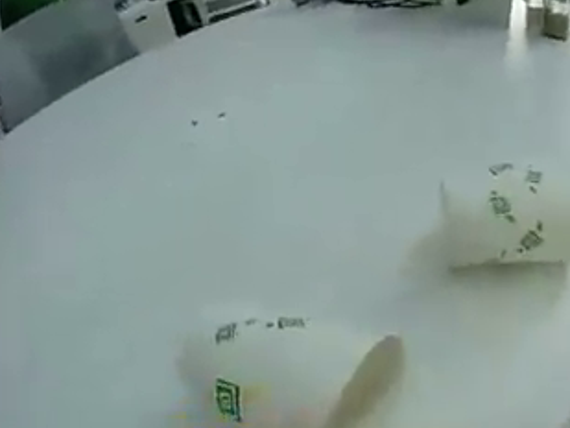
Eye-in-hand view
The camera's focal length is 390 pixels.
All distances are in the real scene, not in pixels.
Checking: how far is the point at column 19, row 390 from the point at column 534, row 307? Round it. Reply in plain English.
I get 36 centimeters.

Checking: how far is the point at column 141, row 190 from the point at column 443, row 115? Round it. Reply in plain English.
I get 31 centimeters.

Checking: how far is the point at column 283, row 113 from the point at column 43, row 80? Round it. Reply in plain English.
I get 94 centimeters.

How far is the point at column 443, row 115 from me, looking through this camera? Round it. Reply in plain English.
37 centimeters from the camera.

